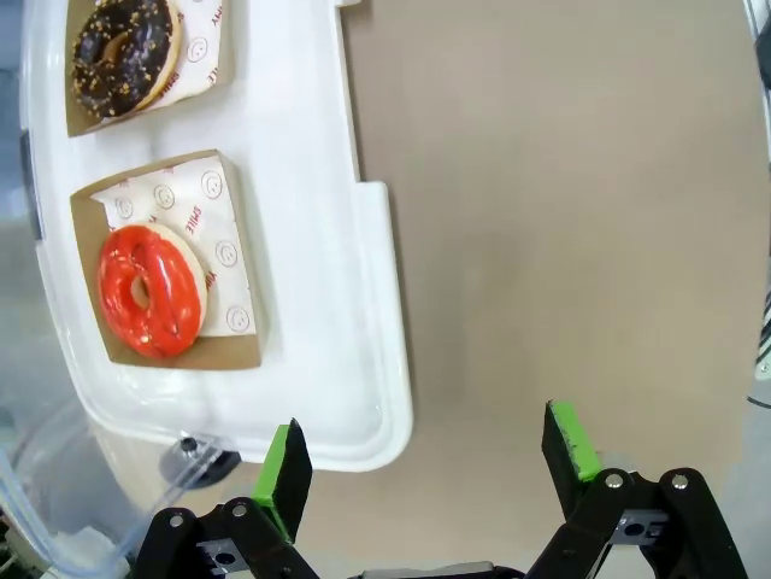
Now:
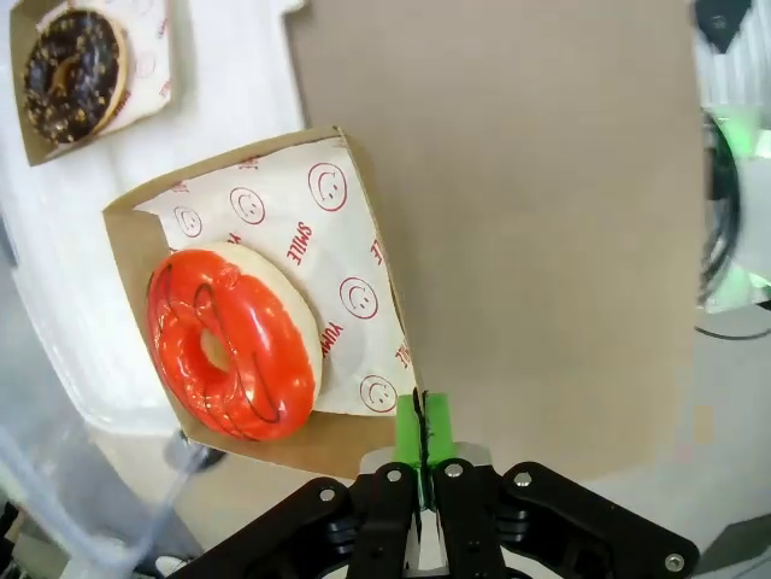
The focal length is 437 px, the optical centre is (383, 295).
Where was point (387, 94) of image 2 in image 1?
[441, 100]
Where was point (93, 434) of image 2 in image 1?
[94, 429]
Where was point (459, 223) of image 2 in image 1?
[506, 247]
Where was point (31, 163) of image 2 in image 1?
[71, 134]
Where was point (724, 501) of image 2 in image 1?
out of view
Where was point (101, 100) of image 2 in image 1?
[148, 77]
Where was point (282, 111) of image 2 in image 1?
[329, 107]
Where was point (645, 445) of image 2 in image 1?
hidden
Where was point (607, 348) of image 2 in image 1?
[653, 403]
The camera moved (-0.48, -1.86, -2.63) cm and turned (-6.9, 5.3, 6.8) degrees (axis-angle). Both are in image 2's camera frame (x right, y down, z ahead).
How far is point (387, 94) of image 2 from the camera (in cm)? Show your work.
In image 1: (441, 100)
Lens distortion: too large to triangulate
Estimated depth ≈ 23.7 cm
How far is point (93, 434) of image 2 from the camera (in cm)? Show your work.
In image 1: (94, 429)
Lens distortion: too large to triangulate
Estimated depth ≈ 37.6 cm
